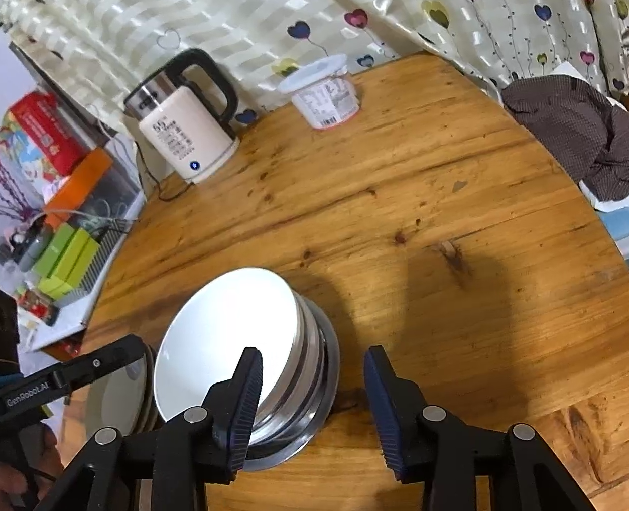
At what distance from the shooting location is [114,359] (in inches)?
6.80

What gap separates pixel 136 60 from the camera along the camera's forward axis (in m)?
0.53

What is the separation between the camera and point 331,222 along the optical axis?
307 millimetres

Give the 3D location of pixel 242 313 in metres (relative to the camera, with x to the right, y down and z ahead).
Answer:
(-0.048, 0.039, 0.199)

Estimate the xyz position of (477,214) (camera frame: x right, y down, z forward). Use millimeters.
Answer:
(133, -35, 227)

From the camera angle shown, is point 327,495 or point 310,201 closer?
point 327,495

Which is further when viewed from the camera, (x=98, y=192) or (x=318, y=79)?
(x=98, y=192)

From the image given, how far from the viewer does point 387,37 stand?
21.27 inches

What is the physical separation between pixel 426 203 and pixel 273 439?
22.3 centimetres

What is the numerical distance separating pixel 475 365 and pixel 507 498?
0.13 meters

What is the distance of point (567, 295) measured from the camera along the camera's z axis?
15.1cm

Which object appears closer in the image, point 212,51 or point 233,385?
point 233,385

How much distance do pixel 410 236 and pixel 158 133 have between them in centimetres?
49.7

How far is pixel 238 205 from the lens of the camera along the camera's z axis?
1.400ft

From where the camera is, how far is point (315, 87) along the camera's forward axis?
1.261ft

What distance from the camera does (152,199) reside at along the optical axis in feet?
2.35

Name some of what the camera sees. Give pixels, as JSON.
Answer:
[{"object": "dark cloth", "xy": [583, 135]}]
